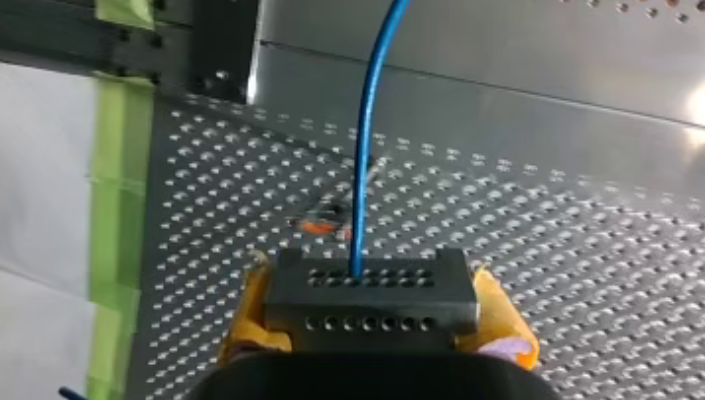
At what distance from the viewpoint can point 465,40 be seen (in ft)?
1.435

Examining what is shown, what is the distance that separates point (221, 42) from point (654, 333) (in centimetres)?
41.1

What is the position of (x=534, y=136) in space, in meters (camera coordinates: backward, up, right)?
(-0.444, 0.047, 0.137)

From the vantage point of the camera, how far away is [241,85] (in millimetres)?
476

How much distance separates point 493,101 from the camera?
0.444 meters

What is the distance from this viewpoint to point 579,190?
1.468ft

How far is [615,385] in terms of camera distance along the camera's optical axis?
481 mm

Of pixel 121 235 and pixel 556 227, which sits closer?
pixel 556 227

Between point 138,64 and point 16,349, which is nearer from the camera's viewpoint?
point 138,64

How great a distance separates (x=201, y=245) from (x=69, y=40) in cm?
20.3

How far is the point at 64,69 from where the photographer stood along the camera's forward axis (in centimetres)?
51.1

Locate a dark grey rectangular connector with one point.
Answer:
(371,298)

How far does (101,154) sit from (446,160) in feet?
0.977

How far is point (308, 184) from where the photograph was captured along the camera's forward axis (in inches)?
19.31

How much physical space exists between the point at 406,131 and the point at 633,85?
165mm

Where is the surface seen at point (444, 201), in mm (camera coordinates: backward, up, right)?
(-471, -2, 73)

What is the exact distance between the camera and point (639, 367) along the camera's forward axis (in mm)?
473

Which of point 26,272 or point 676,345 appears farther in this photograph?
point 26,272
